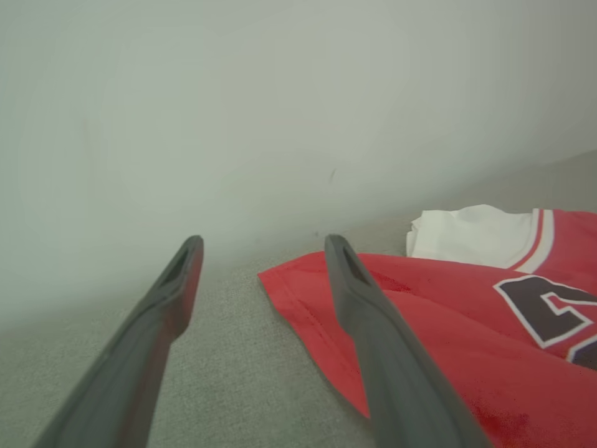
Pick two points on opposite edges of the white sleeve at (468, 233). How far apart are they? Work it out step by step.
Real span ≈ 10.1 cm
Edge pixels: (412, 228), (534, 240)
Span in pixels = sqrt((534 - 412)^2 + (240 - 228)^2) = 123 px
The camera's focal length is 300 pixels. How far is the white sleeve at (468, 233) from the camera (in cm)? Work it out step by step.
Distance = focal length * real span / span in pixels = 300 * 10.1 / 123 = 24.6 cm
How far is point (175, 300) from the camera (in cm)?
8.1
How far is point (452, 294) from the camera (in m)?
0.202
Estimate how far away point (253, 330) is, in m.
0.225
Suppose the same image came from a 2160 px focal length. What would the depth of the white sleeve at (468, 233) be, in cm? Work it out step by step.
Distance = focal length * real span / span in pixels = 2160 * 10.1 / 123 = 177.4 cm
